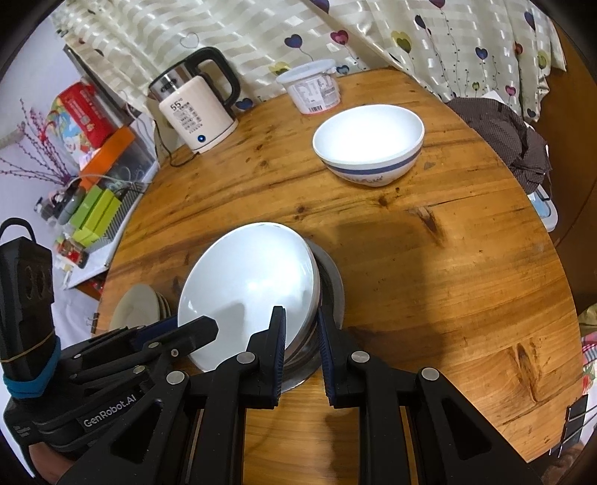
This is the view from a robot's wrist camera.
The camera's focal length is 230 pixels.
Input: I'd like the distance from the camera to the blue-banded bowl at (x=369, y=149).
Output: 23 cm
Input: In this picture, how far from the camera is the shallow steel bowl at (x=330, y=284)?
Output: 15 cm
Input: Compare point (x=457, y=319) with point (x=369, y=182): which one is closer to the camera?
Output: point (x=457, y=319)
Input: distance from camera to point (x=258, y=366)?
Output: 7 cm
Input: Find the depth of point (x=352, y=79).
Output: 44 cm
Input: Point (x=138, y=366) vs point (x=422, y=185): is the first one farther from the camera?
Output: no
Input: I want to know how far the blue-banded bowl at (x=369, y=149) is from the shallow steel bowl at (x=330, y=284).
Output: 17 cm
